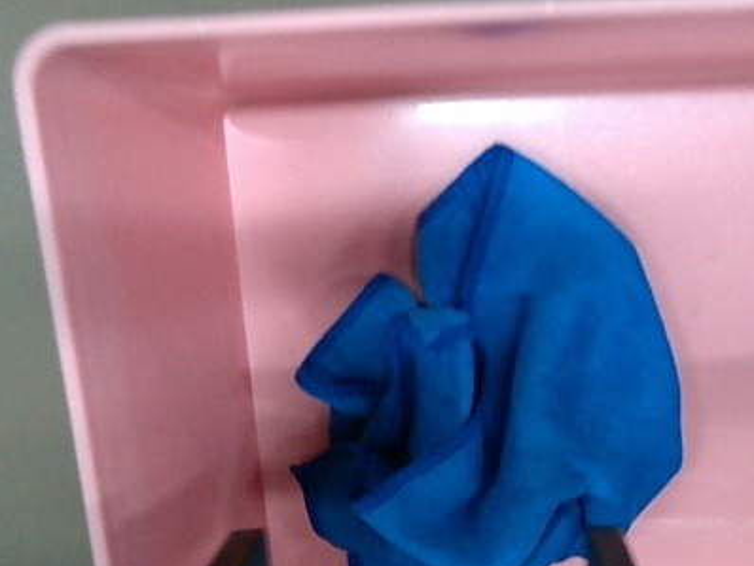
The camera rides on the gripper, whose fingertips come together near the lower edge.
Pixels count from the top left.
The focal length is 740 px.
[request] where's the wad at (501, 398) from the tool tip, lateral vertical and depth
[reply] right: 2.1 centimeters, up: 1.2 centimeters, forward: 9.1 centimeters
